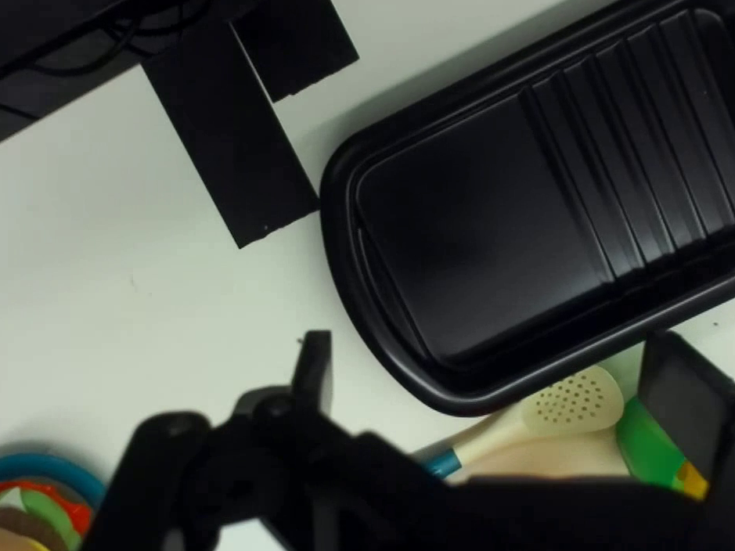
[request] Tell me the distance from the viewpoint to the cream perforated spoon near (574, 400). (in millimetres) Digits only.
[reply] 313
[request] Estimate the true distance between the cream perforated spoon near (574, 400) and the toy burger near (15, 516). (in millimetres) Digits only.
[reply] 292
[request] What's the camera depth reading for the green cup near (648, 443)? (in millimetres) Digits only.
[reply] 280
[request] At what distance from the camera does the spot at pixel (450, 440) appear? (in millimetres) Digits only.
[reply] 324
